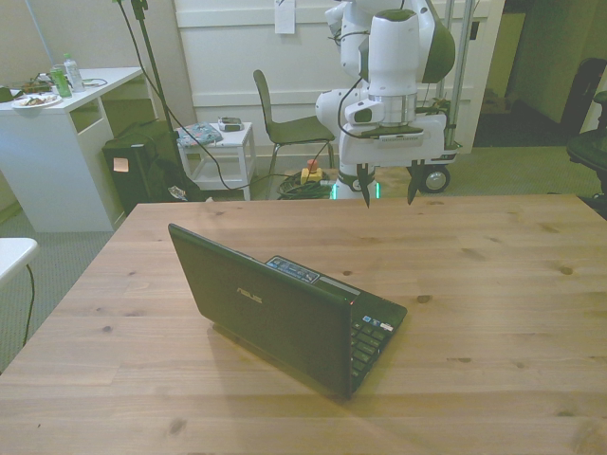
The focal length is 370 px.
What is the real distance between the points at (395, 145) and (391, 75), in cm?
12.8
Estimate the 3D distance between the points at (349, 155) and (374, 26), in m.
0.22
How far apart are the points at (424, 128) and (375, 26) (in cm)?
19.5
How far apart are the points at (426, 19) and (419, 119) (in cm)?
21.2
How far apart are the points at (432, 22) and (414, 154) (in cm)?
25.4
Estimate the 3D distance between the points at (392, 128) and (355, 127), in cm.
6.6
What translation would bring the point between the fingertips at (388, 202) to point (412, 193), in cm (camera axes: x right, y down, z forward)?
4.3, -1.6, -2.1
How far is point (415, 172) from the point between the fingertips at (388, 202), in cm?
8.3
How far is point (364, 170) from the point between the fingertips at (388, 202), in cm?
9.3
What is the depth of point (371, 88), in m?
0.65
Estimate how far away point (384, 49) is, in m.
0.60
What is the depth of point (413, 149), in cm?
69.3
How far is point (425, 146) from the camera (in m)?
0.69
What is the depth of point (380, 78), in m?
0.62
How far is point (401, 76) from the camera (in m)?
0.61
